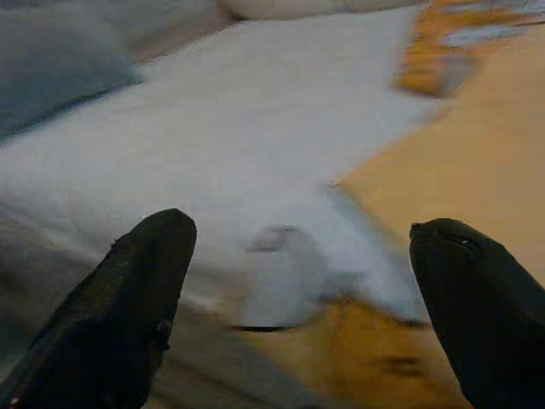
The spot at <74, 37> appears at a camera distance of 0.830 m.
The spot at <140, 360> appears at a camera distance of 0.068 m.
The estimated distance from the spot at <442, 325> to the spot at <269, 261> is 0.291 m.
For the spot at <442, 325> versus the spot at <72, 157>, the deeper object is the spot at <72, 157>.
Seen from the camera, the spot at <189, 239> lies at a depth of 0.102 m.
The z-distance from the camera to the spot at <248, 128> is 0.573 m.
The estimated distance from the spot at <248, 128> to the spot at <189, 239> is 0.491 m.
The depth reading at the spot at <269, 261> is 0.370 m.
